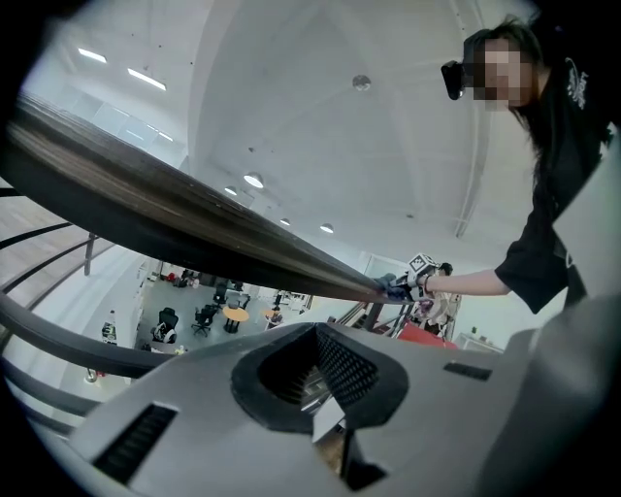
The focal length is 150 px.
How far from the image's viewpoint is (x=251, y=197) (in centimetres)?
632.7

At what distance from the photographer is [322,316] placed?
337.4 cm

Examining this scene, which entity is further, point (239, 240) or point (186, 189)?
point (239, 240)

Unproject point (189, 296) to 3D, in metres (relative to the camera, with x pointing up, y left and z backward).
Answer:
(-2.202, 5.644, -5.376)

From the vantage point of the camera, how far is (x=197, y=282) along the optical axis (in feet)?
21.224

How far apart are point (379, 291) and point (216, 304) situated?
707.4 cm

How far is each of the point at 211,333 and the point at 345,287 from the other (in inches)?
237.32

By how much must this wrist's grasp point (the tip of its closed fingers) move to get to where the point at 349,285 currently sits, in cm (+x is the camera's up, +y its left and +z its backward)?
(-4.0, -8.4, -24.4)

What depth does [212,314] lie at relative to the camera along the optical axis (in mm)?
3932

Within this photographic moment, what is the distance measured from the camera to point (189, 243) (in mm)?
118

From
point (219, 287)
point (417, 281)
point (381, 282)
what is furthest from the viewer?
point (219, 287)

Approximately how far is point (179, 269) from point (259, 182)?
6294mm

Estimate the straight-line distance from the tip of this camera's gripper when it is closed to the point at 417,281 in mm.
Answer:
523

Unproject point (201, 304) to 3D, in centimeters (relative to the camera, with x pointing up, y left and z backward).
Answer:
(-249.0, 497.4, -538.2)

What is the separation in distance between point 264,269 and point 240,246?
0.150ft

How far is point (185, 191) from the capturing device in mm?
105

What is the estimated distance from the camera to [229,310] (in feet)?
16.201

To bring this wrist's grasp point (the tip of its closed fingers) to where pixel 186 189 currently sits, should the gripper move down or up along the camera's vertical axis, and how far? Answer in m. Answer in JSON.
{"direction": "up", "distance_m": 0.108}

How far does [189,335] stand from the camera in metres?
3.454

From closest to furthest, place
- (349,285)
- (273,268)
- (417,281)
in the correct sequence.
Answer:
(273,268)
(349,285)
(417,281)

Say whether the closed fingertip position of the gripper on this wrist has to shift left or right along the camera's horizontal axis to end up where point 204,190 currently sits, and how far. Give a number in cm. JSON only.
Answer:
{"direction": "left", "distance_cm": 11.7}

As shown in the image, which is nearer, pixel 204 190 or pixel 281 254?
pixel 204 190

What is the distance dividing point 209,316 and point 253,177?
4.406 metres

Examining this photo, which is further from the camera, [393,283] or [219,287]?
[219,287]

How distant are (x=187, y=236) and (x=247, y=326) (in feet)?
22.621

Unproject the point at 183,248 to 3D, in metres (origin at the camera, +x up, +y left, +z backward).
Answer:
(0.000, 0.125, -0.115)

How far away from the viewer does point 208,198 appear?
0.404ft
